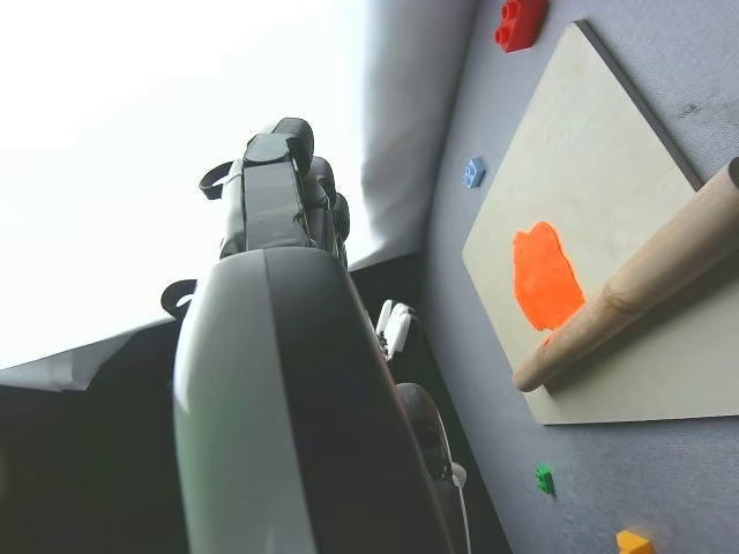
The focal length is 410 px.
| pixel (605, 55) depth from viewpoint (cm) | 21 |
